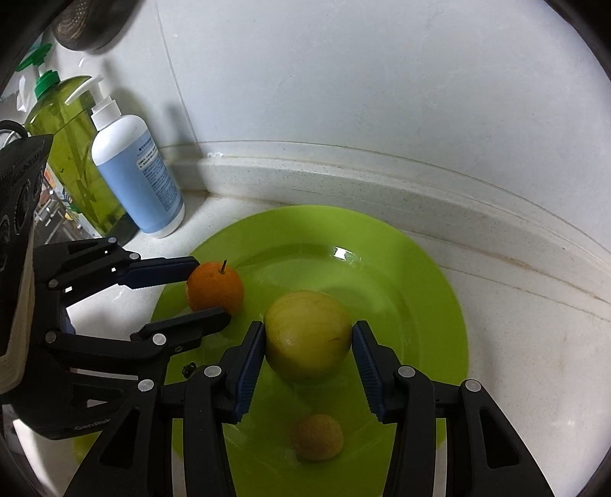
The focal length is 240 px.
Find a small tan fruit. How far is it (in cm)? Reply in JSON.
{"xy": [318, 438], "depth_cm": 9.4}
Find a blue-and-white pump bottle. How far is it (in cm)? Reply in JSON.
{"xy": [136, 168], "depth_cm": 15.0}
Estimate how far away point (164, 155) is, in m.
0.236
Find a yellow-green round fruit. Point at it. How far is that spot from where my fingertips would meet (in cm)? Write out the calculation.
Where the fingertips would meet: at (310, 327), depth ≈ 12.9 cm
Yellow-green round fruit: at (307, 335), depth ≈ 10.5 cm
Forward = object depth − fingertip depth = 10.5 − 12.9 = -2.4 cm
Right of the fingertips ≈ -0.1 cm
Down from the fingertips ≈ -0.3 cm
Distance = √(forward² + right² + down²) = √((-2.4)² + (-0.1)² + (-0.3)²) = 2.4 cm
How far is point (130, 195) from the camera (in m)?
0.163
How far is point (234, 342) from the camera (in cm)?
15.0
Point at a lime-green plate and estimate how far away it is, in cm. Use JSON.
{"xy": [428, 291], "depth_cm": 14.5}
